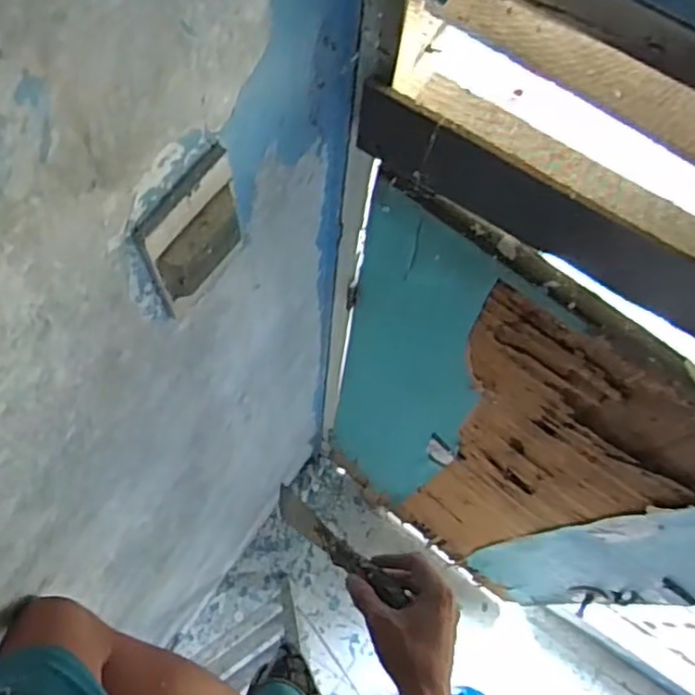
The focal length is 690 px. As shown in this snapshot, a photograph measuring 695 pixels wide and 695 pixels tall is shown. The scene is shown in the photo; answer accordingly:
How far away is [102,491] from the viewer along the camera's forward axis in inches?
39.49

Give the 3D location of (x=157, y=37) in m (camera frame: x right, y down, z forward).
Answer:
(-0.143, -0.231, 0.531)

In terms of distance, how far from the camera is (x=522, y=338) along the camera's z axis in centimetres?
107.6

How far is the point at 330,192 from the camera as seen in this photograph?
1121mm

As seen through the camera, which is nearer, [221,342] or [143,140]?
[143,140]

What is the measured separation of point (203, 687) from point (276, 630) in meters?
1.019

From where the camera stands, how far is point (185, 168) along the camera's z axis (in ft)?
2.201

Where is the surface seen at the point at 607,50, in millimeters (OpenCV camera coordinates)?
(233, -265, 654)

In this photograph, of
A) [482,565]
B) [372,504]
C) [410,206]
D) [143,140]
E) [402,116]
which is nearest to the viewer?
[143,140]

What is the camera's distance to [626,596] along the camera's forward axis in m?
1.684

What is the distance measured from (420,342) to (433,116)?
4.704 ft

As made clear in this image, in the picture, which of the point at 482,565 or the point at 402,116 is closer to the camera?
the point at 402,116

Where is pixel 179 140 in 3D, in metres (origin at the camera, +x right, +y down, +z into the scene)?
(-0.154, -0.188, 0.642)

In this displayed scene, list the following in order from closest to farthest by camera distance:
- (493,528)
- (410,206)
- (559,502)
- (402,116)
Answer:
(402,116) → (410,206) → (559,502) → (493,528)

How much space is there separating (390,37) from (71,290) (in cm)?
43.2

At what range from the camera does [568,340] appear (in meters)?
1.000

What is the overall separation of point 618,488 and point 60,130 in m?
1.088

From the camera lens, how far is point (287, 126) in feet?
2.724

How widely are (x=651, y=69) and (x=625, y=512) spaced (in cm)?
86.7

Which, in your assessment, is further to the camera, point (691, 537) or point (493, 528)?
point (493, 528)

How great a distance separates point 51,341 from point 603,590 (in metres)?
1.569

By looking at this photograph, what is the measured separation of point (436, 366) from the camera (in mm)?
2188

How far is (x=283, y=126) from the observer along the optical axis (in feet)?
2.712
